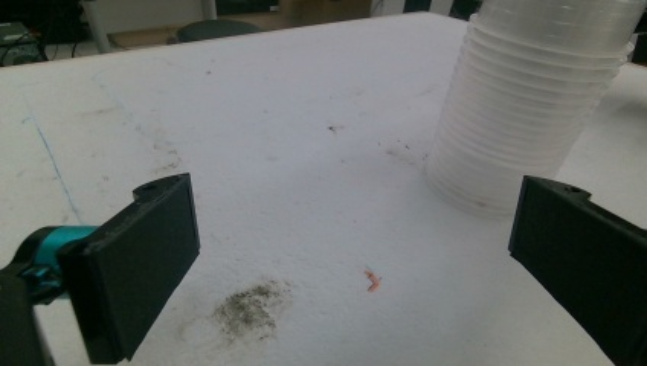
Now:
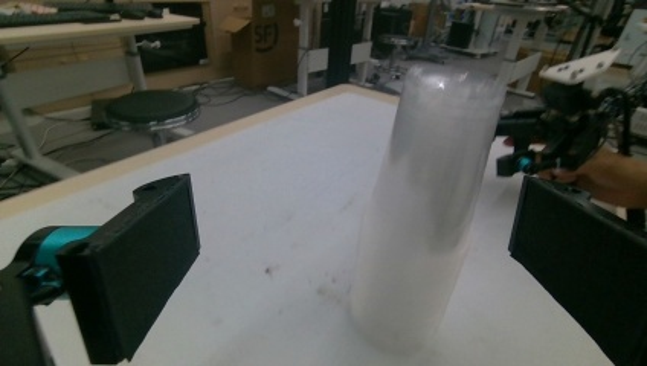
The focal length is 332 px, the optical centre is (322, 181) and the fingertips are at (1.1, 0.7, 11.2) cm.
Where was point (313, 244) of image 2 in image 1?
[385, 116]
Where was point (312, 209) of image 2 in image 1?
[384, 90]
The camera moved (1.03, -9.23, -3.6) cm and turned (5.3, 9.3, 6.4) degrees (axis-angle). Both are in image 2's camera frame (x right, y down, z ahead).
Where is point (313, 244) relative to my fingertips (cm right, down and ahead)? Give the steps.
Match in image 1: (385, 116)
Lens distortion: small
With the camera's turn undone = (385, 116) rotated by (-5.3, -9.3, -6.4) degrees = (324, 145)
Parallax in y = 145 - 244 = -99 px
Pixels from centre = 145 - 181 = -36 px
Depth = (focal length * move down - pixels from centre * move ahead) / parallax = (332 * (-9.23) - (-36) * (-3.6)) / (-99) = (-3064.36 - 129.6) / (-99) = -3193.96 / (-99) = 32.3 cm
Right of the camera = (x - centre x) * depth / focal length = (313 - 322) * 32.3 / 332 = -0.9 cm
Down from the camera = (y - centre y) * depth / focal length = (244 - 181) * 32.3 / 332 = 6.1 cm
Offset = (right, down, depth) - fingertips = (-0.9, 6.1, 32.3) - (1.1, 0.7, 11.2) = (-2.0, 5.4, 21.1) cm
Between the fingers? no
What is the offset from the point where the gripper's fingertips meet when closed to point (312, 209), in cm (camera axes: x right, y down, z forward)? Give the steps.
Match in image 1: (384, 90)
Lens distortion: small
With the camera's turn undone = (384, 90) rotated by (-5.3, -9.3, -6.4) degrees = (320, 120)
Parallax in y = 120 - 209 = -89 px
Pixels from centre = 120 - 181 = -61 px
Depth = (focal length * move down - pixels from centre * move ahead) / parallax = (332 * (-9.23) - (-61) * (-3.6)) / (-89) = (-3064.36 - 219.6) / (-89) = -3283.96 / (-89) = 36.9 cm
Right of the camera = (x - centre x) * depth / focal length = (312 - 322) * 36.9 / 332 = -1.1 cm
Down from the camera = (y - centre y) * depth / focal length = (209 - 181) * 36.9 / 332 = 3.1 cm
Offset = (right, down, depth) - fingertips = (-1.1, 3.1, 36.9) - (1.1, 0.7, 11.2) = (-2.2, 2.4, 25.7) cm
Between the fingers? no
